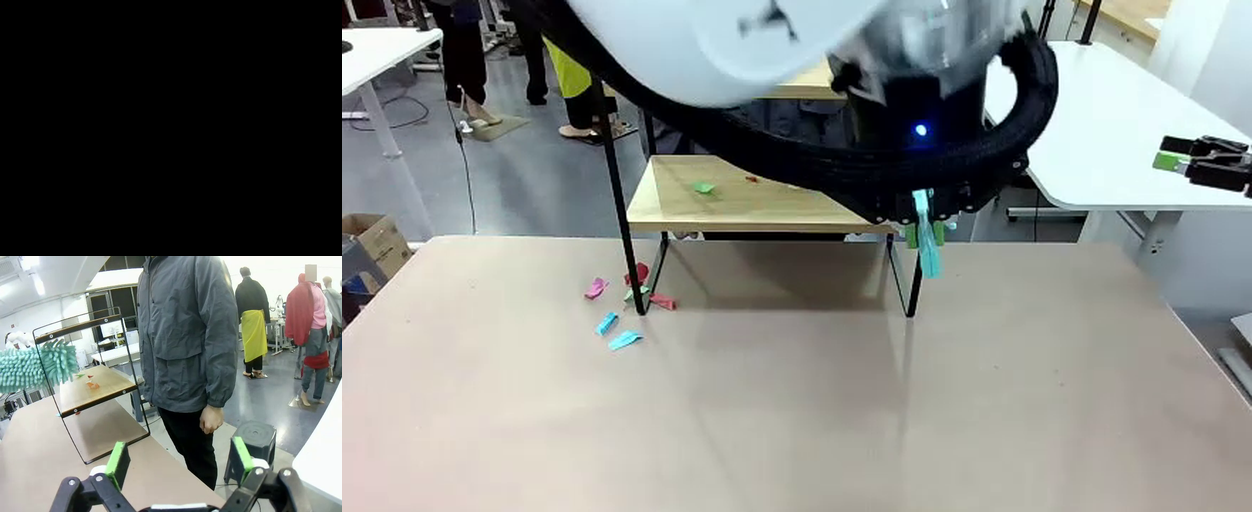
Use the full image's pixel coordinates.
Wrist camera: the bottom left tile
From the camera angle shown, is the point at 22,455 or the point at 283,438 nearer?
the point at 22,455

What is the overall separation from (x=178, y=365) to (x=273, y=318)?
382.2 centimetres

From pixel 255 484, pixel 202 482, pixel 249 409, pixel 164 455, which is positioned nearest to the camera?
pixel 255 484

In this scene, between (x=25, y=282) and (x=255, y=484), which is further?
(x=25, y=282)

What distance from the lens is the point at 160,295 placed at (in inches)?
23.30

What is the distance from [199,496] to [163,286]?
0.60 m

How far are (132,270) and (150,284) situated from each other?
6465mm

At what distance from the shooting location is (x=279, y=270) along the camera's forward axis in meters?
4.00

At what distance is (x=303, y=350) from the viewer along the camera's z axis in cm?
226.6

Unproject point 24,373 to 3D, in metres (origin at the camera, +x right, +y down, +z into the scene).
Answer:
(-0.327, -0.033, 0.340)

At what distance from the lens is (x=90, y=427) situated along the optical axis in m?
0.64

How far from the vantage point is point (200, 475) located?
33.33 inches

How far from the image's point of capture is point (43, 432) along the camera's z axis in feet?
2.11

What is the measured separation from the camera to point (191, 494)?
1.109ft

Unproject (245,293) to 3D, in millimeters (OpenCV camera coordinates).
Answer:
(1105, -1408, 2454)

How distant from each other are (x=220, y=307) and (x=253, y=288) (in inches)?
99.19

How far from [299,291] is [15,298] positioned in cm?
573.8

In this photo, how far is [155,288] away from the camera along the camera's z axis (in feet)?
1.97

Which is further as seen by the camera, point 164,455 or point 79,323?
point 164,455

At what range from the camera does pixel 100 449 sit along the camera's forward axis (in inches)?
20.30

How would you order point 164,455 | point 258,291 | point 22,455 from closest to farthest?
point 164,455, point 22,455, point 258,291

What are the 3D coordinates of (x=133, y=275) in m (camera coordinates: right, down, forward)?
(-1.341, -3.921, 5.834)

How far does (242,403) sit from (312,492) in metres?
2.10
